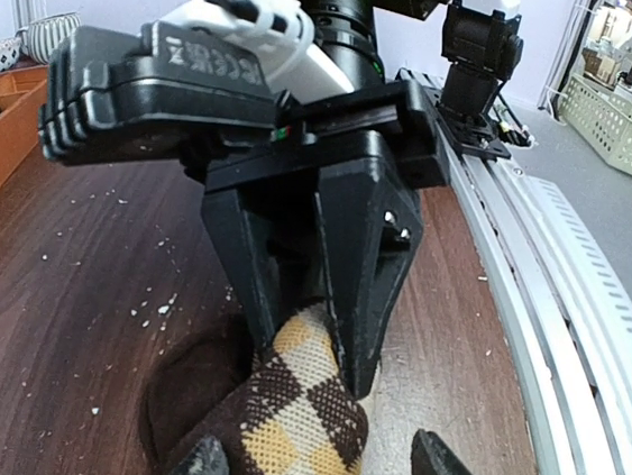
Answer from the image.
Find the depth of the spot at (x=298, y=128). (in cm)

About 12.4 centimetres from the camera.

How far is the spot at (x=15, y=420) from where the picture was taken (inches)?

Approximately 4.5 inches.

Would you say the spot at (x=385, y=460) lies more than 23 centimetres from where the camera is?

no

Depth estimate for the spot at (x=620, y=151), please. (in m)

I'd estimate 0.424 metres.

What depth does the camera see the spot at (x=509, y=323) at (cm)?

19.7 centimetres, roughly.

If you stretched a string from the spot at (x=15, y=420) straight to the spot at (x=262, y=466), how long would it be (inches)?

It comes to 4.8 inches.

